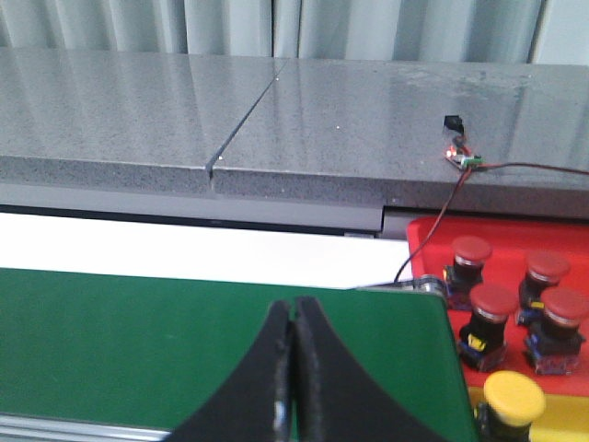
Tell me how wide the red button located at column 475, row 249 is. Approximately 3.6 cm
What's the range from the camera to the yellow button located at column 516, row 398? Approximately 30.1 cm
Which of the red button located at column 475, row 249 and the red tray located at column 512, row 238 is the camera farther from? The red tray
